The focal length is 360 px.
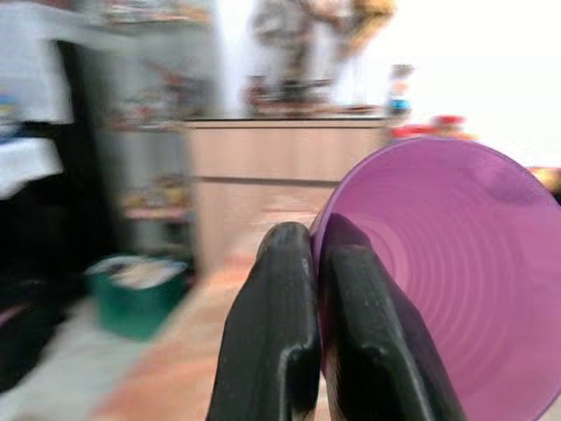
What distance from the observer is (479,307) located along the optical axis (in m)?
0.123

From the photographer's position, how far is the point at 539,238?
0.363 feet

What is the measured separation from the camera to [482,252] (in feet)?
0.411

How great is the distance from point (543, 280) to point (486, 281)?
0.056 feet

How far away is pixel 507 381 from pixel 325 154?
819 mm

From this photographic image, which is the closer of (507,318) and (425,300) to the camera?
(507,318)

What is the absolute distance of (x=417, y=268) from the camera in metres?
0.141

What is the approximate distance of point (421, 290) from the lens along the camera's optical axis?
0.139m

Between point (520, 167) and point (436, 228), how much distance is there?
0.037m

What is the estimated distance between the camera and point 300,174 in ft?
3.021

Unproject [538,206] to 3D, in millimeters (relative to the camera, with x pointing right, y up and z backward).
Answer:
(77, 1, -108)

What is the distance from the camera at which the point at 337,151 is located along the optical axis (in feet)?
2.925

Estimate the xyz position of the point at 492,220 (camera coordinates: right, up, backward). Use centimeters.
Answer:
(7.2, -0.3, -12.2)

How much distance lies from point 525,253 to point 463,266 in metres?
0.020

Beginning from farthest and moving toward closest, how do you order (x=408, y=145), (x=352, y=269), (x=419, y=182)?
(x=419, y=182)
(x=408, y=145)
(x=352, y=269)

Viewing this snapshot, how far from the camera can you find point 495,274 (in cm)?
12.2

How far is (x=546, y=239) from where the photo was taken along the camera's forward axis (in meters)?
0.109

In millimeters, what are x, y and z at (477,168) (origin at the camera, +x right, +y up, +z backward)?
(61, 13, -111)

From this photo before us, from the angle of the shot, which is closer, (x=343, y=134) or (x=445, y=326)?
(x=445, y=326)

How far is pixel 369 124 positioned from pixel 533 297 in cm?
80.1

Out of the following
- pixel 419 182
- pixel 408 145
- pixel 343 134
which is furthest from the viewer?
pixel 343 134
